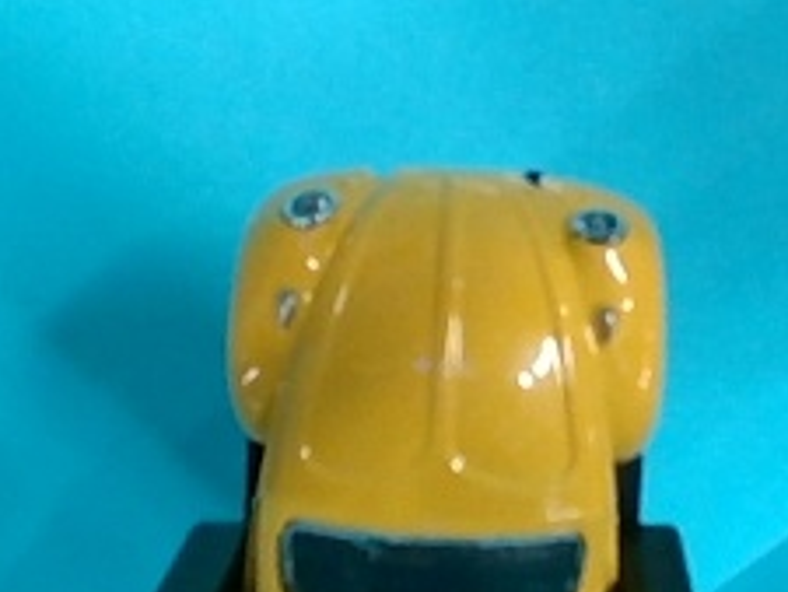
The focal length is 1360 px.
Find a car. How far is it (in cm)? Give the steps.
Position in the image: (446, 341)
Opposite edges: (248, 555), (616, 564)
Apparent size = √((616 - 248)² + (564 - 555)²) = 368 px
Physical size ≈ 3.8 cm
Distance = focal length · physical size / apparent size = 1360 · 3.8 / 368 = 14.0 cm
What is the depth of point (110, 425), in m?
0.264
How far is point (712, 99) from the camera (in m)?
0.268
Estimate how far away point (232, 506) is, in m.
0.277
